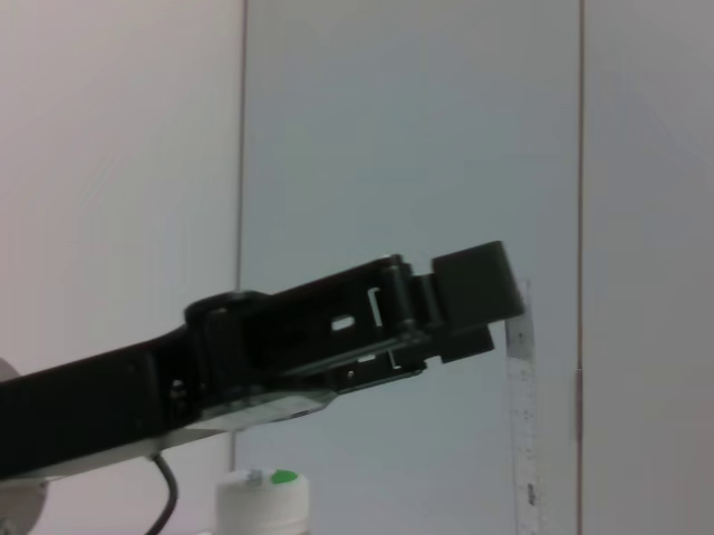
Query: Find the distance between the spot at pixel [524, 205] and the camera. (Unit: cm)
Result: 51.7
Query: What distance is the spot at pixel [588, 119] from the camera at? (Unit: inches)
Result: 19.2
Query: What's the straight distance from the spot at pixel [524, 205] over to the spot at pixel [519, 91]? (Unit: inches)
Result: 3.6
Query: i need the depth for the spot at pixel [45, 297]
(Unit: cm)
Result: 65.2
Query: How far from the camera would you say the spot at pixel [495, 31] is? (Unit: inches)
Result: 21.7
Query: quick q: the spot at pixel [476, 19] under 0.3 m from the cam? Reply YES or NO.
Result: NO
